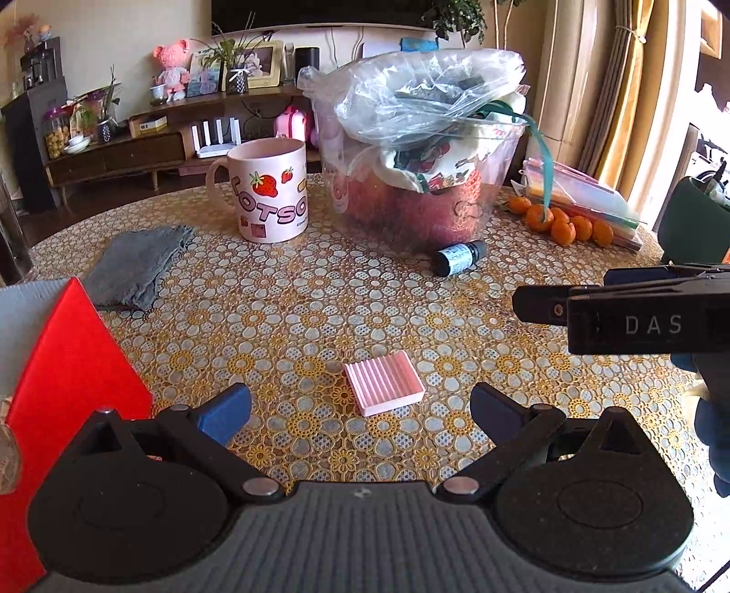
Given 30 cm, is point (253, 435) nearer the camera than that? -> Yes
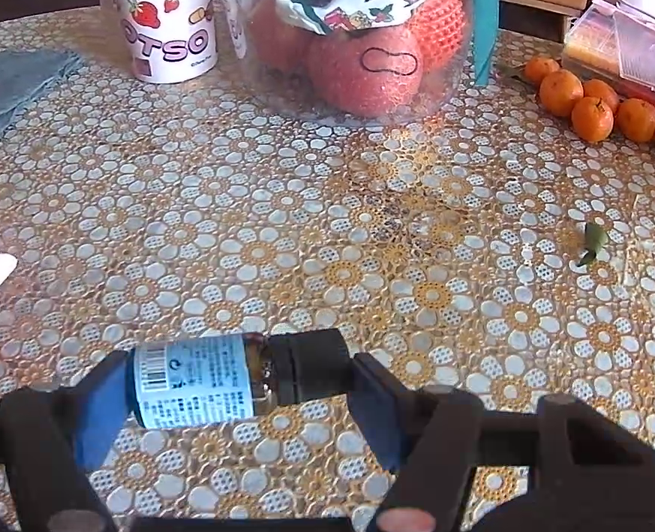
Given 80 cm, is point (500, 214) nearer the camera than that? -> Yes
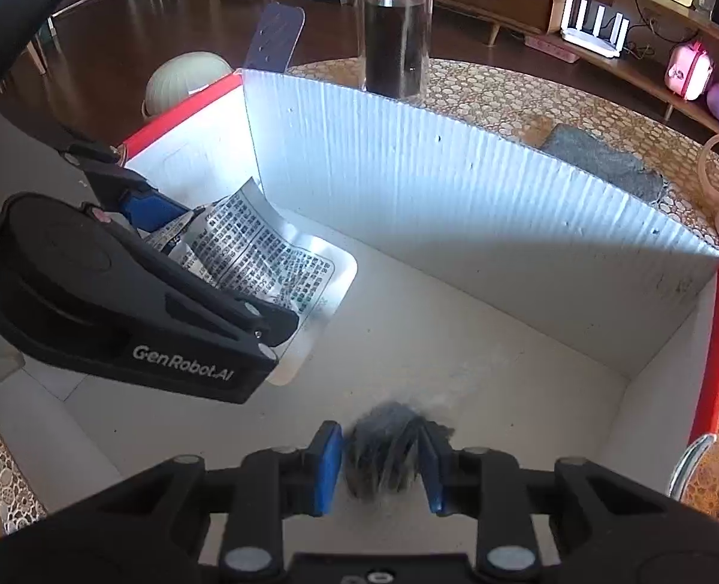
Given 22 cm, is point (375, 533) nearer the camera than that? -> Yes
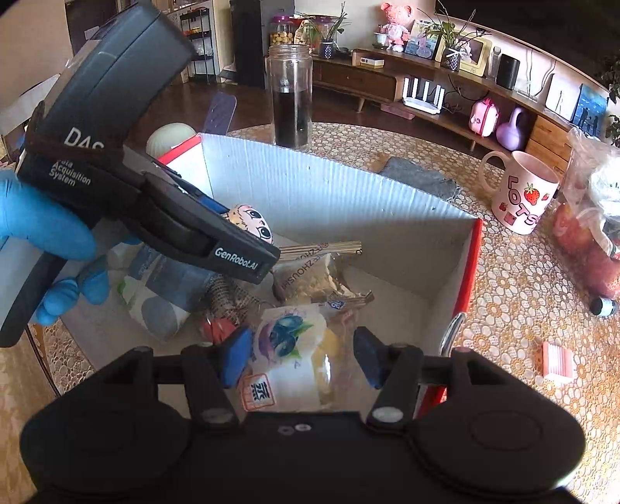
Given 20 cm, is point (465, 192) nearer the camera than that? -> No
